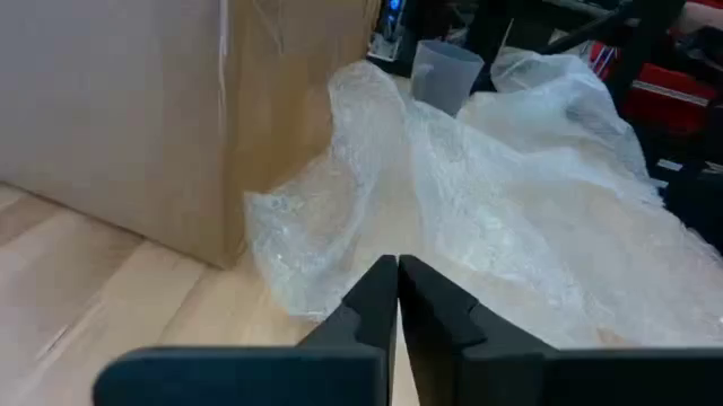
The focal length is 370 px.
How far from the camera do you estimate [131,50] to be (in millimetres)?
164

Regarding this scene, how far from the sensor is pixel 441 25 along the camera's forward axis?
656 mm

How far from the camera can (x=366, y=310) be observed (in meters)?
0.069

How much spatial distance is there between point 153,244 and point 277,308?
87 millimetres

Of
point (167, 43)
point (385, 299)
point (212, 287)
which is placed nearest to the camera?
point (385, 299)

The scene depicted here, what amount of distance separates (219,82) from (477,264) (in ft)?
0.646

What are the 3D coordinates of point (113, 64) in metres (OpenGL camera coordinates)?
(-0.118, 0.067, -0.170)

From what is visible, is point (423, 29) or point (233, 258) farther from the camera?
point (423, 29)

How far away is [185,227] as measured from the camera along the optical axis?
212mm

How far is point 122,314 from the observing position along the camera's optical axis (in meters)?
0.180

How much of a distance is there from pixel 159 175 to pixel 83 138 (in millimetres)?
47

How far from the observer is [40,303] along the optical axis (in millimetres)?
178

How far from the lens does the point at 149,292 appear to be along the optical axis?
0.629ft

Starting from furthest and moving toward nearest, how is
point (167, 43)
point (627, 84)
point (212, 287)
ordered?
point (627, 84)
point (212, 287)
point (167, 43)

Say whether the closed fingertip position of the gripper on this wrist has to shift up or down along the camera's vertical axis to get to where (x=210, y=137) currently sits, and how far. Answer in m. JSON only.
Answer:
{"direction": "up", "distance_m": 0.053}

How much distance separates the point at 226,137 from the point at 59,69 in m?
0.089

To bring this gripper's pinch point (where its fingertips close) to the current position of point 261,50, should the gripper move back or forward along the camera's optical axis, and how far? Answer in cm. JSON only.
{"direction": "forward", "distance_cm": 7.2}

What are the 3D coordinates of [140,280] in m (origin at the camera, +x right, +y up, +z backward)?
(-0.122, -0.040, -0.198)

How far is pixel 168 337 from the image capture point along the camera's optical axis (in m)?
0.178

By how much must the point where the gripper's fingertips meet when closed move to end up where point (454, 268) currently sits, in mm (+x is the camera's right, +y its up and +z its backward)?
(52, -24, -141)

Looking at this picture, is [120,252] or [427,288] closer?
[427,288]

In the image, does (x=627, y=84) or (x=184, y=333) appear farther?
(x=627, y=84)

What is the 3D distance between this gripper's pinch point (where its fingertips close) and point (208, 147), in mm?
123

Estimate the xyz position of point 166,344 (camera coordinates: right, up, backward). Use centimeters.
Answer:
(-9.6, -6.7, -17.5)

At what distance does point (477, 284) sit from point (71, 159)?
258 mm

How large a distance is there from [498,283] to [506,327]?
0.198 m

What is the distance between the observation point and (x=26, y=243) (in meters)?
0.201
